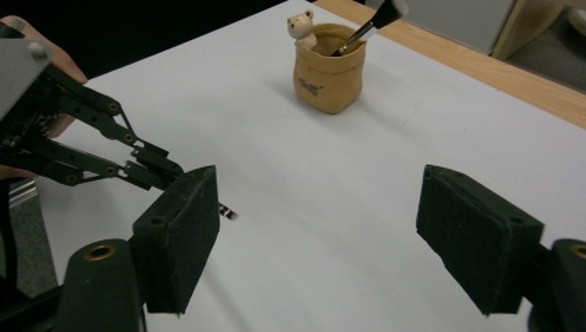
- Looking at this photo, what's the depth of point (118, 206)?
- around 30cm
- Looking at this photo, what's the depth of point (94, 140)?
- around 36cm
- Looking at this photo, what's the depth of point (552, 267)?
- around 6cm
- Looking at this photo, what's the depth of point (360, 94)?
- around 38cm
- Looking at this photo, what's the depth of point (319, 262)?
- around 25cm
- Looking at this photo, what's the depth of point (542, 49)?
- around 146cm
